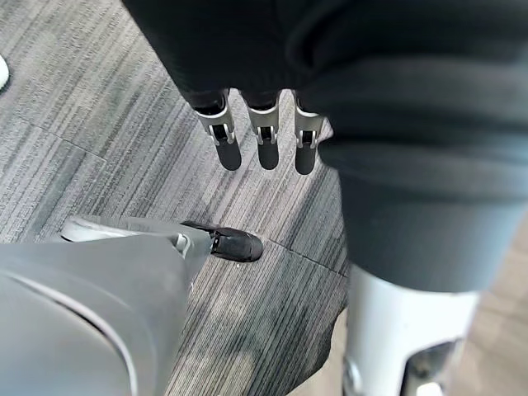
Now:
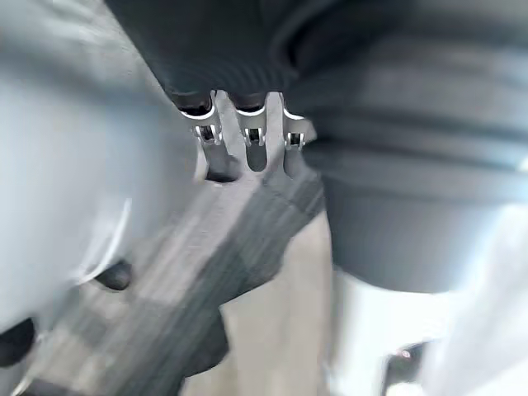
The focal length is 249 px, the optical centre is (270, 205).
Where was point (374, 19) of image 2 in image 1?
on the gripper
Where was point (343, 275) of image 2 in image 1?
on the gripper
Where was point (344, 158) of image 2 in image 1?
on the gripper
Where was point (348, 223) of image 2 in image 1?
on the gripper
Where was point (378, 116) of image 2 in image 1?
on the gripper
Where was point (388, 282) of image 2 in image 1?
on the gripper
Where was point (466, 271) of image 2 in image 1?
on the gripper
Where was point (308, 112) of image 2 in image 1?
on the gripper
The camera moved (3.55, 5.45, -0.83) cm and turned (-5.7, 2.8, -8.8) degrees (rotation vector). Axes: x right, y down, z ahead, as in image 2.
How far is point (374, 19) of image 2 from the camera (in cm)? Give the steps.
Match in image 1: it moves with the camera, so can't triangulate
Estimated depth: about 4.6 cm
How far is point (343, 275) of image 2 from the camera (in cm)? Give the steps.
Match in image 1: it moves with the camera, so can't triangulate
Estimated depth: about 8.4 cm
